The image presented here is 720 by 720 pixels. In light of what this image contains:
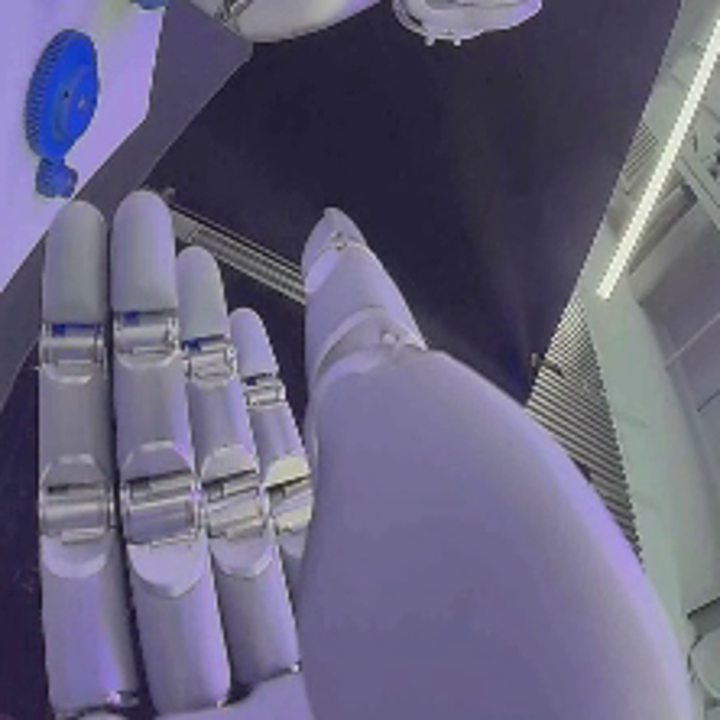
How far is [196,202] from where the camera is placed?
1.028 meters

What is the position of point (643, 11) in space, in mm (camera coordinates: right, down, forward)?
(862, -890, 1033)

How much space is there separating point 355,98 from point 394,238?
0.321 m

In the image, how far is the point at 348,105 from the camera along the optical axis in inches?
40.36

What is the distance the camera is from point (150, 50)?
0.327m

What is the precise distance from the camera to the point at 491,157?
1.149 m

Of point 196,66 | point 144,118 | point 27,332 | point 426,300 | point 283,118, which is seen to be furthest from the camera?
point 426,300

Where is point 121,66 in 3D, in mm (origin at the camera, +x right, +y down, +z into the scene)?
(-186, -186, 288)

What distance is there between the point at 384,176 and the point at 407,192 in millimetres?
74

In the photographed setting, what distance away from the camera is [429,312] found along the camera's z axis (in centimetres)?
130.6

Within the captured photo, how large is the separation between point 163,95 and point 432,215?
2.899 feet

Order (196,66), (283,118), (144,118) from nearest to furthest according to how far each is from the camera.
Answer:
(144,118), (196,66), (283,118)

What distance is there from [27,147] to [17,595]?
69.5 centimetres

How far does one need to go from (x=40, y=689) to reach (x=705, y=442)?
3.296 meters

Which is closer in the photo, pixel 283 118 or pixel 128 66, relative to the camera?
pixel 128 66

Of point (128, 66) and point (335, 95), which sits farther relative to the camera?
point (335, 95)

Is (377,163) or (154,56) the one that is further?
(377,163)

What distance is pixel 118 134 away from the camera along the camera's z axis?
13.16 inches

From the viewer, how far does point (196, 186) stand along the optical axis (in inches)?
39.98

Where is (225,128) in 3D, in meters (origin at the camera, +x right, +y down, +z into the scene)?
(-0.324, -0.450, 0.981)

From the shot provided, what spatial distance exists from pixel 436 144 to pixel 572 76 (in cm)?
45.7

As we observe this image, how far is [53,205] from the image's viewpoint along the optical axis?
0.869 ft

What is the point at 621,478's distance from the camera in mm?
1527
